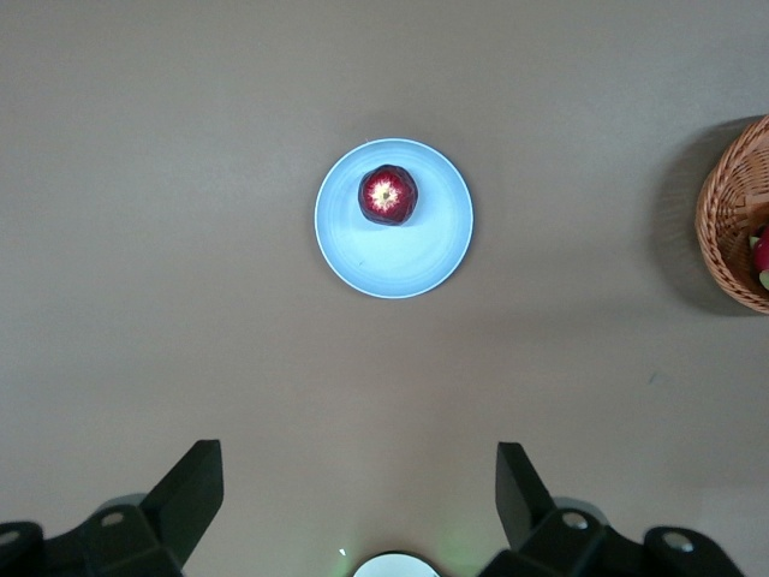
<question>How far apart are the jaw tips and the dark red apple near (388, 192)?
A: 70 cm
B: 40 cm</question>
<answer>B: 40 cm</answer>
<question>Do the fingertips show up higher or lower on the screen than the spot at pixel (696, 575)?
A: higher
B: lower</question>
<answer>A: higher</answer>
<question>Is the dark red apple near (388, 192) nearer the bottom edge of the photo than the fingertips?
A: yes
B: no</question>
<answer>B: no</answer>
